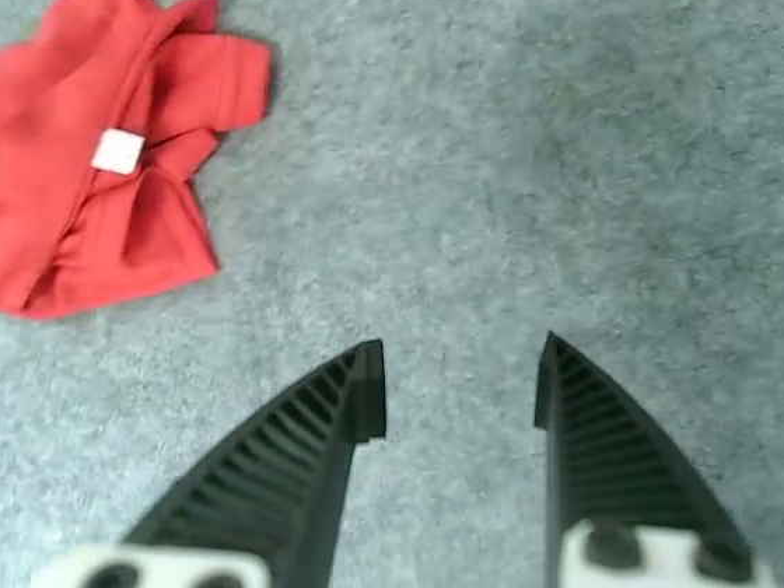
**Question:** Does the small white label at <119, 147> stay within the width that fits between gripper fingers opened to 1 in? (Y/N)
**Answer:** Y.

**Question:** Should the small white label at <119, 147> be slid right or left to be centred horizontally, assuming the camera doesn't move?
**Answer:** Right.

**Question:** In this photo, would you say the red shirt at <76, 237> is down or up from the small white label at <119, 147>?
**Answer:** Down.

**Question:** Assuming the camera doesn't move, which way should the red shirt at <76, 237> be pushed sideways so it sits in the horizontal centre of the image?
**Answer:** Right.

